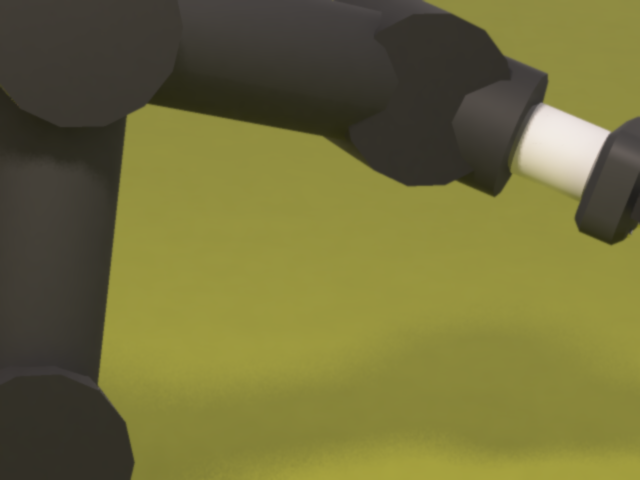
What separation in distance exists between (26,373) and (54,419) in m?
0.025

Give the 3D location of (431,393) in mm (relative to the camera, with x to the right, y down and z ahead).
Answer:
(73, 101, 1817)

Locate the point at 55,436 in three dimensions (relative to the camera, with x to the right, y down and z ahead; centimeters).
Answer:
(-12.3, 9.2, 128.8)

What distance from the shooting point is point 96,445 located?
1.294m

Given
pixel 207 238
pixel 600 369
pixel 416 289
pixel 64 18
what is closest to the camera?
pixel 64 18

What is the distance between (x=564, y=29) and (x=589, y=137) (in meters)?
2.111

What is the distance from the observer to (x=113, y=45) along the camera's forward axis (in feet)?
4.116

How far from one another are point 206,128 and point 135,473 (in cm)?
114.3

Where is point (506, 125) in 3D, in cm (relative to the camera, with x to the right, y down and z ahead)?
(9.6, -5.9, 142.1)

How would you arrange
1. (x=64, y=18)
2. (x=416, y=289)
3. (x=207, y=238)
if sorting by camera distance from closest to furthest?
(x=64, y=18), (x=416, y=289), (x=207, y=238)

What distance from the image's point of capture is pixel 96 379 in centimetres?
132.2

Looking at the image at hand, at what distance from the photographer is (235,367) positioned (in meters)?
1.862

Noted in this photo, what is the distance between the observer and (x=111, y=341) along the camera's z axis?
191.6 centimetres

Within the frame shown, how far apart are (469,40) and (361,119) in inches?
2.73

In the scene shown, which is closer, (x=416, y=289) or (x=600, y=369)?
(x=600, y=369)

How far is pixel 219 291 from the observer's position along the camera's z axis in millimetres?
2072

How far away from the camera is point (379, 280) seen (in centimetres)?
212.6

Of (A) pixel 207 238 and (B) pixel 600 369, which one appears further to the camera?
(A) pixel 207 238

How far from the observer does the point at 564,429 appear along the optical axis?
68.73 inches

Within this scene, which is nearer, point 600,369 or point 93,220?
point 93,220

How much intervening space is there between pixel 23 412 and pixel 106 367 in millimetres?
569

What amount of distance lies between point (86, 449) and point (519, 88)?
30.6cm

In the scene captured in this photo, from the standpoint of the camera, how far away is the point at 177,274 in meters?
2.121
